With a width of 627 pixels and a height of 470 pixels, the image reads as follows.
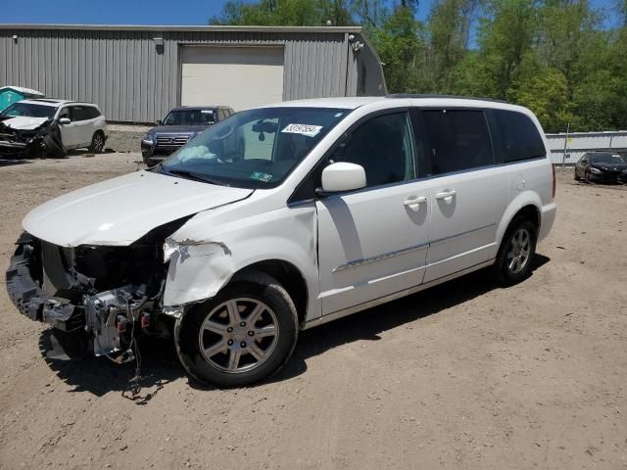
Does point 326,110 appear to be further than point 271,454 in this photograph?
Yes

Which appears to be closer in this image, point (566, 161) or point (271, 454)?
point (271, 454)

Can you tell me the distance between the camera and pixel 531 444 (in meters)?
3.17

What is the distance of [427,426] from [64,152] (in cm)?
1650

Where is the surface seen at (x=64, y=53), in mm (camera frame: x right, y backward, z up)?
(-9988, -23891, 7280)

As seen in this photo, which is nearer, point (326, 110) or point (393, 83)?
point (326, 110)

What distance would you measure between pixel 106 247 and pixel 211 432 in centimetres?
125

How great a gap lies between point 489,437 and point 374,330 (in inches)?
63.2

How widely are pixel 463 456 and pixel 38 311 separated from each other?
8.17ft

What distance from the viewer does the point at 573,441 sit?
3.21 meters

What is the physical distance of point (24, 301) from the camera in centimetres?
358

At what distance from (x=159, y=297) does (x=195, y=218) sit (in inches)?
19.5

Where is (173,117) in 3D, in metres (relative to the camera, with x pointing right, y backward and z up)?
(-3.81, -16.27, 3.22)

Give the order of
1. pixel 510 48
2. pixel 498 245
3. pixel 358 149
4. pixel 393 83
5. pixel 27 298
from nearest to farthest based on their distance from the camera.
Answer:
pixel 27 298
pixel 358 149
pixel 498 245
pixel 510 48
pixel 393 83

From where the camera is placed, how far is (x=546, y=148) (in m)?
6.19

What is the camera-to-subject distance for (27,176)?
41.9 ft

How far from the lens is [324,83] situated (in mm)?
21797

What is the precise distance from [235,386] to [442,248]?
2.06 metres

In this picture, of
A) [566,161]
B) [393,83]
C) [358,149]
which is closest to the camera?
[358,149]

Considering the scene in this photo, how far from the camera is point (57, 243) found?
3449mm

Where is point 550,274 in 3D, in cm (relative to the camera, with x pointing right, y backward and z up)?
(259, -654, -43)

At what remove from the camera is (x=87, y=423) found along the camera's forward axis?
3289 mm

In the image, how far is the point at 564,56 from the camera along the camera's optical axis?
4775 centimetres
